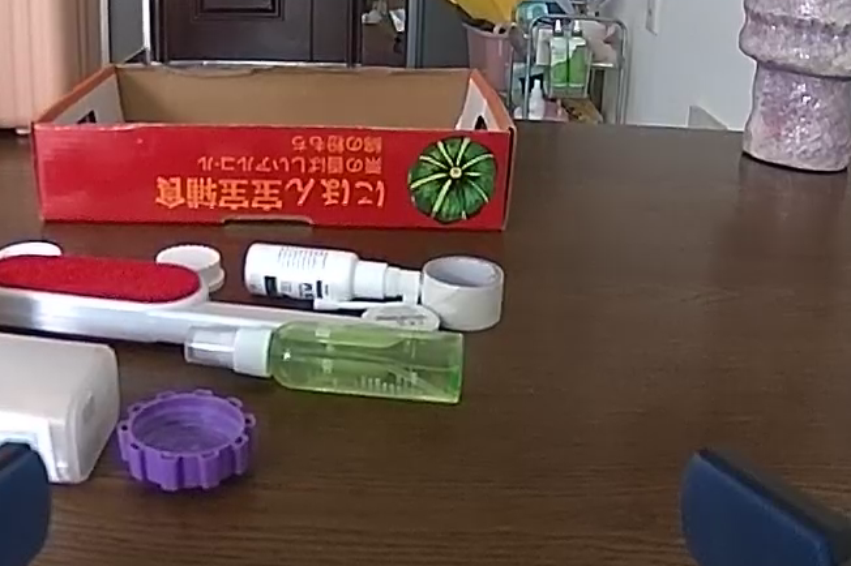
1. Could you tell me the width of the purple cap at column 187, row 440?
5.7 cm.
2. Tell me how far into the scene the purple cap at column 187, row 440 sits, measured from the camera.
39.1 cm.
